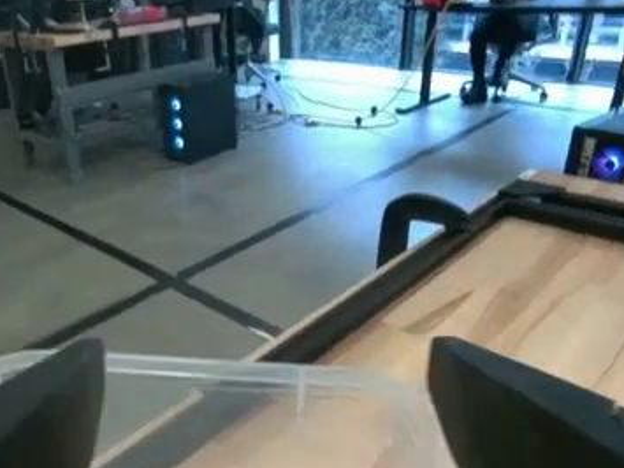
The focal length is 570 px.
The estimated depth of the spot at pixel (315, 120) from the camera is 4.7 metres.
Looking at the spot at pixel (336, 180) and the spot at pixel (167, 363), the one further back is the spot at pixel (336, 180).
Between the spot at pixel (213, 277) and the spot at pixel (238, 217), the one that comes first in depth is the spot at pixel (213, 277).
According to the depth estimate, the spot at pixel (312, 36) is 6.0 metres from the camera.
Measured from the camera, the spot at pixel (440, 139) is 4.2 metres away.
